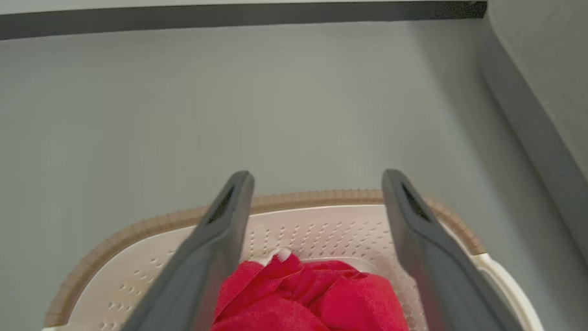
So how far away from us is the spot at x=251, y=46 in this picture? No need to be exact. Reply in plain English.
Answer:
The range from the camera to the spot at x=251, y=46 is 51 cm.
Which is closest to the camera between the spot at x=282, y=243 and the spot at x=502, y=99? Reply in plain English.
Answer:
Comparing the spot at x=282, y=243 and the spot at x=502, y=99, the smaller distance from the camera belongs to the spot at x=282, y=243.
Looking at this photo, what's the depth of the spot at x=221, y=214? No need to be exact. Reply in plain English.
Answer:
The spot at x=221, y=214 sits 9 cm from the camera.
